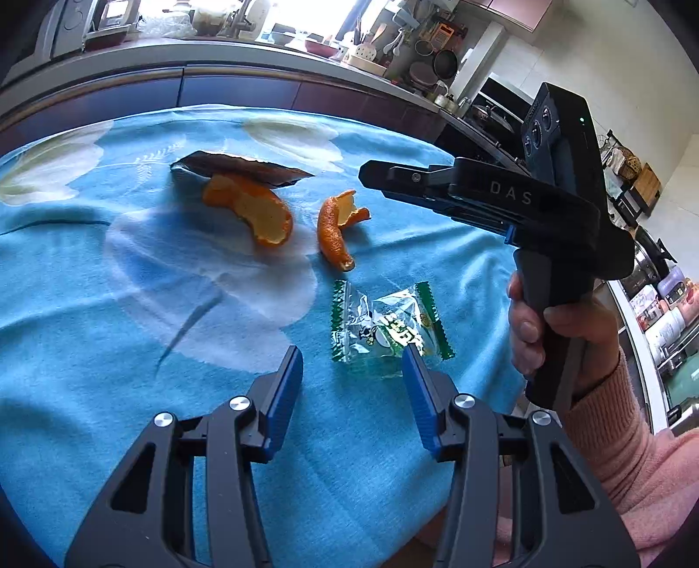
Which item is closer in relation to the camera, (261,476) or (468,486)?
(468,486)

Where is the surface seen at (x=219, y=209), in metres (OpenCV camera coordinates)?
(-0.096, -0.053, 0.172)

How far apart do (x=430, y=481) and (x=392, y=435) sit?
0.120 feet

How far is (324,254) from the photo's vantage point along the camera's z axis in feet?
0.595

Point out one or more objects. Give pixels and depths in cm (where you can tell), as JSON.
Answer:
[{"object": "smaller curled peel", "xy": [334, 231], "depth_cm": 18.2}, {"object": "large orange peel", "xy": [262, 215], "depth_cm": 16.3}, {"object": "clear green-edged wrapper", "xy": [385, 328]}, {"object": "blue flowered tablecloth", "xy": [109, 314]}, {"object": "brown foil wrapper", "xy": [235, 168], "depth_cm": 15.8}]

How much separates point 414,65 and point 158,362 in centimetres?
218.9

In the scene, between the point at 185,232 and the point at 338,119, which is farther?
the point at 338,119

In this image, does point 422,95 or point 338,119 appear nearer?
point 338,119

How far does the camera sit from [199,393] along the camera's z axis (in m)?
0.098

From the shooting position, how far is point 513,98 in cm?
127.5

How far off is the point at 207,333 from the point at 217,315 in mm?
12

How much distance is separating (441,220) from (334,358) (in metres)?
0.243

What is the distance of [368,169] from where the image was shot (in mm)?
155

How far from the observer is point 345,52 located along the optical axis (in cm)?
100.5

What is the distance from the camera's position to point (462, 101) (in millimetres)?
1502

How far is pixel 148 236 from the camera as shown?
5.14 inches

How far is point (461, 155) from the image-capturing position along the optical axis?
133.5 centimetres

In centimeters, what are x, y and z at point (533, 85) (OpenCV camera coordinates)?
(128.4, -140.0, 118.2)
